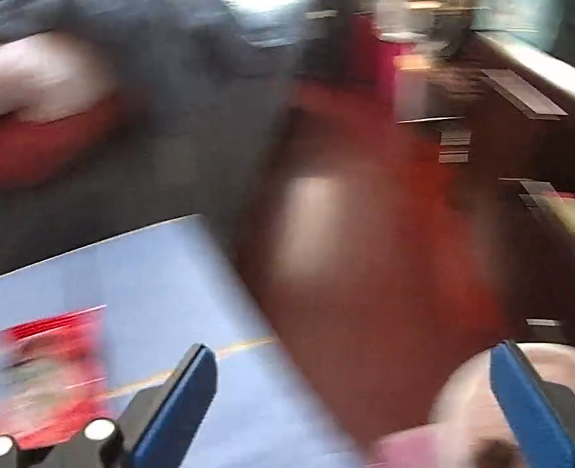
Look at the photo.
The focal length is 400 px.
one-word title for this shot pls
Blur

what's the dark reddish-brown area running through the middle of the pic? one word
floor

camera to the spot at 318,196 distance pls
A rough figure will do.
1.36 meters.

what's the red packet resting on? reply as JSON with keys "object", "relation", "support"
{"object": "red packet", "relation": "on", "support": "light blue surface"}

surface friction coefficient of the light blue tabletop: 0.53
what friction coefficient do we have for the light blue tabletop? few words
0.53, friction coefficient

